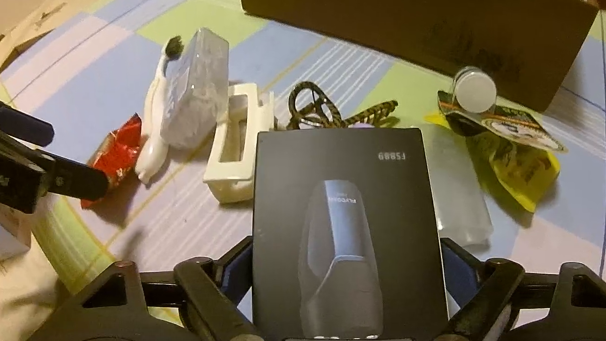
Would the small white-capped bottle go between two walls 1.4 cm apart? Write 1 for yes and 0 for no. 0
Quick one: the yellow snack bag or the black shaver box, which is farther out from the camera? yellow snack bag
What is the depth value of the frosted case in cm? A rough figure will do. 20
